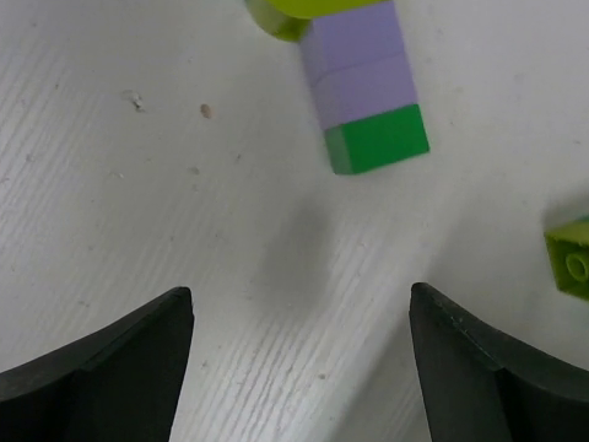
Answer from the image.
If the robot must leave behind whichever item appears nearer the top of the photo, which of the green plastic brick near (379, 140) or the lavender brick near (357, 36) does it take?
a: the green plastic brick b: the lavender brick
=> a
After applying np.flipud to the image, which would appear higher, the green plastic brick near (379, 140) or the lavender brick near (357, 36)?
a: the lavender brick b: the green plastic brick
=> b
